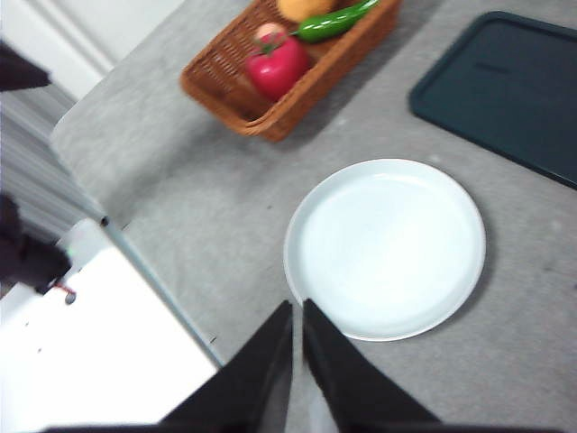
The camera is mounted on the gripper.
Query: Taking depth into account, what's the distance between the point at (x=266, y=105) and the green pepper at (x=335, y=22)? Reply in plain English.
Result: A string stretched from the point at (x=266, y=105) to the green pepper at (x=335, y=22) would measure 13.6 cm.
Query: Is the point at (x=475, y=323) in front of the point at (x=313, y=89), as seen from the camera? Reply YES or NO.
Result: YES
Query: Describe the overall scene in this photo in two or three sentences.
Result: A round white plate sits on a grey, speckled surface, with a dark rectangular object at the upper right. A brown basket at the top holds colourful produce, including a round red item and a long green one. Dark gripper parts reach in from the bottom edge, and other dark equipment shows at the left.
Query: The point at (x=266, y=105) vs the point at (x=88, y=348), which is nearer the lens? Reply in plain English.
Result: In the comparison between the point at (x=266, y=105) and the point at (x=88, y=348), the closer to the camera is the point at (x=88, y=348).
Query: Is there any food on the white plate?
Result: No, the white plate is empty.
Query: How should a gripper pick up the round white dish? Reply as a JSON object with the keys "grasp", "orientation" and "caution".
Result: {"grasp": "pinch the rim with one finger on each side of the edge", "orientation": "keep it level while lifting", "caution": "use gentle force and set it down softly in case it is breakable"}
